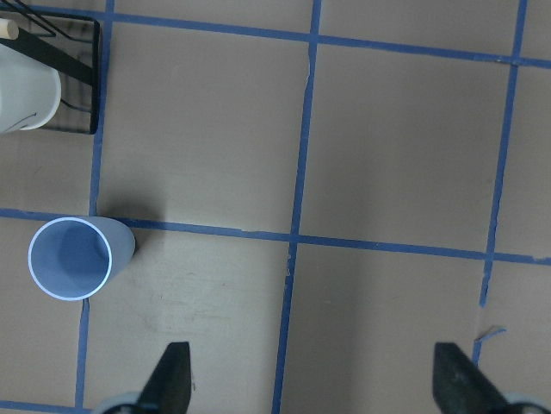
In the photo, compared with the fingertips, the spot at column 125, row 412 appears lower.
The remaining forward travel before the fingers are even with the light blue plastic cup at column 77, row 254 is 28.5cm.
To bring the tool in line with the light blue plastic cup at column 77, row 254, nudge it left.
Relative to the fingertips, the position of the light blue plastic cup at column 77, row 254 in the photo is higher.
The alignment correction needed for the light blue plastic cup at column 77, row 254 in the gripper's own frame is 23.9cm to the left and 2.6cm down.
